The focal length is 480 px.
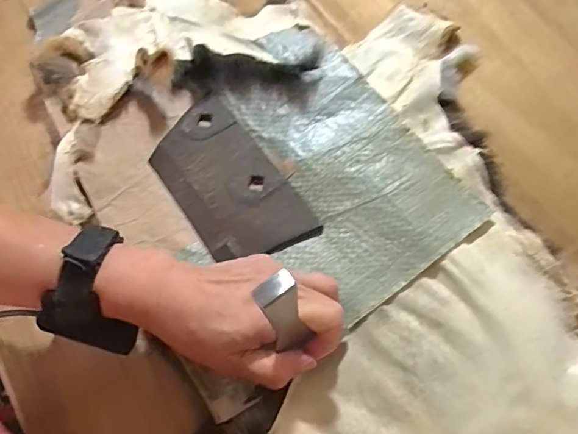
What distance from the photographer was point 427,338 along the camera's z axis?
36.9 centimetres

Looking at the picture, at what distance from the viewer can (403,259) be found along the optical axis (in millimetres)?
390

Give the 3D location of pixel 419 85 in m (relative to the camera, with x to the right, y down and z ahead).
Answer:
(0.123, -0.124, 0.453)

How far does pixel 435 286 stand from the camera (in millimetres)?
381

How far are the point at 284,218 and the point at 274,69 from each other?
148mm

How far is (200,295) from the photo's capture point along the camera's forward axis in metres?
0.320

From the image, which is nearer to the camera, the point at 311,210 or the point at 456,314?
the point at 456,314

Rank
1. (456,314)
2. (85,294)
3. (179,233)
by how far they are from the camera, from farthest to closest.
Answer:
(179,233) > (456,314) > (85,294)

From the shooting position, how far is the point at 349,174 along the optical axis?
1.390 ft

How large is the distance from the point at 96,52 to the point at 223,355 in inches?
13.12

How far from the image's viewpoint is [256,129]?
17.86 inches

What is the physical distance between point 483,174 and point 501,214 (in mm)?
38

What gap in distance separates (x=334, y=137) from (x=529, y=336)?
22.7cm

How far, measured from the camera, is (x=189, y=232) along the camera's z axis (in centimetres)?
41.8

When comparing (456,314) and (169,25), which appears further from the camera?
(169,25)

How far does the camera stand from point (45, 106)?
0.473 meters

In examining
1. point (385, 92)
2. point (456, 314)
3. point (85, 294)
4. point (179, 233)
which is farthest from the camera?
point (385, 92)

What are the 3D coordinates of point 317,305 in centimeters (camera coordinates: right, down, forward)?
(1.9, 5.9, 31.8)

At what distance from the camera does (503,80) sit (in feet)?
1.543

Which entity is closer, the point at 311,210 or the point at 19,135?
the point at 311,210

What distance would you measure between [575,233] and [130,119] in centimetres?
41.4

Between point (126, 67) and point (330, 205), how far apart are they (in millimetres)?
236

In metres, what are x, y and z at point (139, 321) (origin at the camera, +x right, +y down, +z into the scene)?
(-0.099, 0.069, 0.320)
